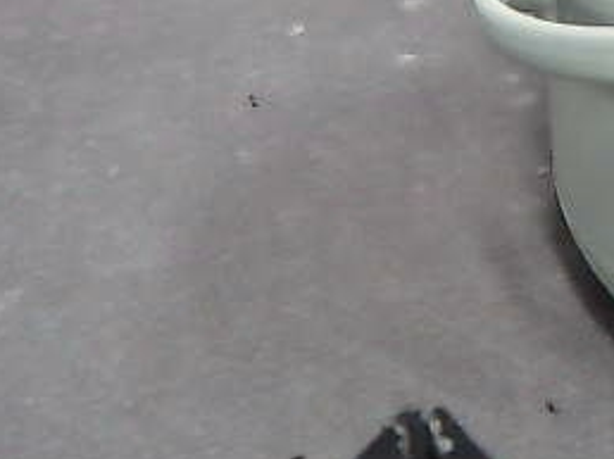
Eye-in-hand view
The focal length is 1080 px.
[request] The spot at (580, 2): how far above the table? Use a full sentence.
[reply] Measured up from the table, the spot at (580, 2) is at 4.5 in.
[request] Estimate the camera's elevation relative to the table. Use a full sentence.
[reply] The camera is 8.5 in above the table.
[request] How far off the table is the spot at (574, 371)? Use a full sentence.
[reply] Measured up from the table, the spot at (574, 371) is at 0.0 in.
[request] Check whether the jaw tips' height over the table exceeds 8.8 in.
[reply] No
